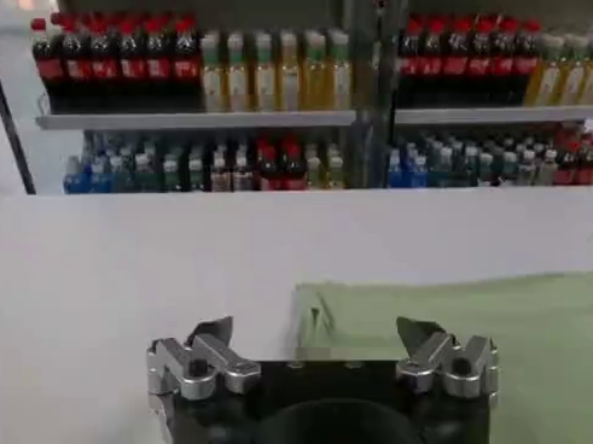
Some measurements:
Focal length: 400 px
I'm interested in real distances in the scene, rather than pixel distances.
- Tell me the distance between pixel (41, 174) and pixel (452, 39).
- Somewhere around 158.2 cm.
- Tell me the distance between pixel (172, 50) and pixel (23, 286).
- Somewhere around 90.5 cm.
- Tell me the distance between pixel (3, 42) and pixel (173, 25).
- Somewhere around 84.6 cm.
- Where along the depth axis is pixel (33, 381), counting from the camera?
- That's 24.1 cm.
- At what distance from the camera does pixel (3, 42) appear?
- Roughly 144.5 cm from the viewpoint.
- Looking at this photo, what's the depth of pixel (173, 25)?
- I'd estimate 106.4 cm.
